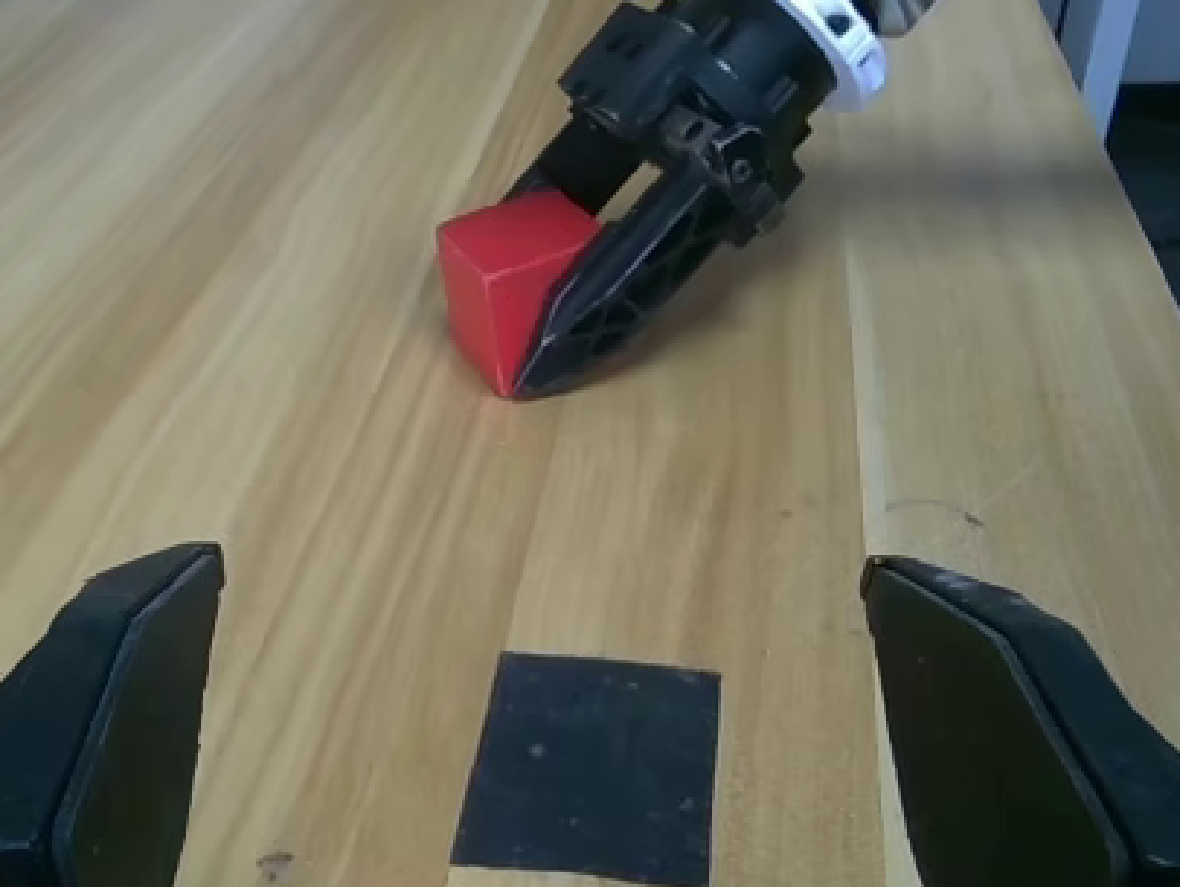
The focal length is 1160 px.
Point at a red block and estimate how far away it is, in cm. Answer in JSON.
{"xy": [504, 251], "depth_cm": 32.9}
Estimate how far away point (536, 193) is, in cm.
35.4
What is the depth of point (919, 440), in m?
0.318
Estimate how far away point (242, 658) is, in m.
0.282
